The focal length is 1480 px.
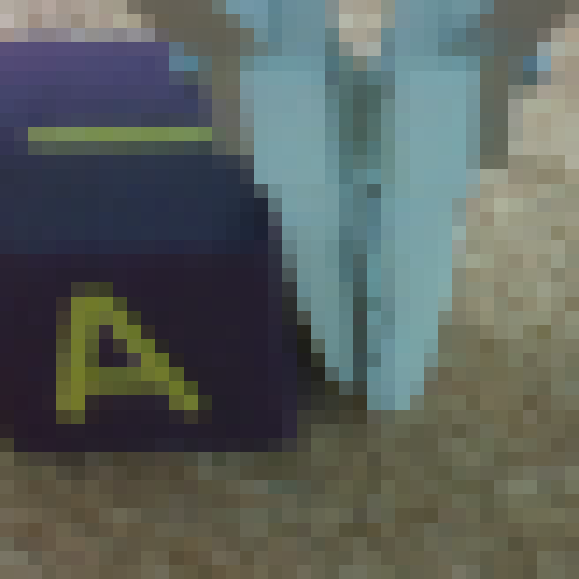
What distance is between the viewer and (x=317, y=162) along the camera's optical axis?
15.4 centimetres

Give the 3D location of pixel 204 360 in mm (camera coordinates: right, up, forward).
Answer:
(-10, -8, 177)

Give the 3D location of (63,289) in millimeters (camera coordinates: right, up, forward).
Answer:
(-24, 0, 164)

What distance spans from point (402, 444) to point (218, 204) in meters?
0.040

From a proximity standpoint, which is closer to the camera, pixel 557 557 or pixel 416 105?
pixel 416 105

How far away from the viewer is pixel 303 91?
0.147 meters

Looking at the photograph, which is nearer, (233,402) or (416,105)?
(416,105)

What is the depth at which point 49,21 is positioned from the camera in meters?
0.233

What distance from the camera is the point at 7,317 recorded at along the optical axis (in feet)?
0.556

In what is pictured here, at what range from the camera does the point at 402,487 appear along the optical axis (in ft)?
0.573

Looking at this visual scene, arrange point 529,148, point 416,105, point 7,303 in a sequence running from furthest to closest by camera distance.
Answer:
1. point 529,148
2. point 7,303
3. point 416,105

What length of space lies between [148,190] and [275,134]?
1.7cm

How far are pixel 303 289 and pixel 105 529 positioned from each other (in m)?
0.036

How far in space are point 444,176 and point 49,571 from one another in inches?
2.47

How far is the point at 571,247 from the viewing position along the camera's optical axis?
20.0 centimetres

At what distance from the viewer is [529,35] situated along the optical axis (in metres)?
0.140

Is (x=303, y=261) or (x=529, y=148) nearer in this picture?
(x=303, y=261)

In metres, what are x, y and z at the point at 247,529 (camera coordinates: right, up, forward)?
(-0.005, -0.028, 0.172)

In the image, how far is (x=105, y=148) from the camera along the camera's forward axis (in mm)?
167

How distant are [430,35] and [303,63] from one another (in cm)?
1.3

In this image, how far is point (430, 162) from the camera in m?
0.153

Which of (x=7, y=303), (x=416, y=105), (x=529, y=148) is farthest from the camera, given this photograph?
(x=529, y=148)

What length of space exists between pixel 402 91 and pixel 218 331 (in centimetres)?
4.1
